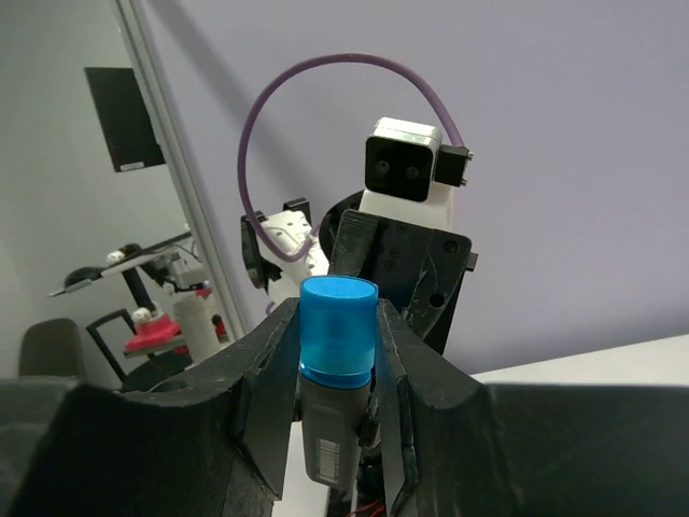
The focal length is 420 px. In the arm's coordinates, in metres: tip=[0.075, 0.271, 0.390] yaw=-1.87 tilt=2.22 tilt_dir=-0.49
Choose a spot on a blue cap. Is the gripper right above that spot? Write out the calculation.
Blue cap: pixel (338, 306)
Going straight down, the gripper lands at: (337, 309)
Error right in the picture ≈ 0.002 m
Error up in the picture ≈ -0.017 m
Picture right, in the arm's axes = (cos(yaw), sin(yaw)) = (cos(-1.87), sin(-1.87)) = (-0.295, -0.956)
Picture up, in the arm's axes = (-sin(yaw), cos(yaw)) = (0.956, -0.295)
Move = error right * picture right + error up * picture up = 0.002 * (-0.295, -0.956) + (-0.017) * (0.956, -0.295) = (-0.017, 0.003) m
Goal = tip + move = (0.075, 0.271) + (-0.017, 0.003) = (0.058, 0.274) m
Distance to move = sqrt((-0.017)^2 + 0.003^2) = 0.017 m
Lined up (within 0.02 m)? 0.017 < 0.02, so yes
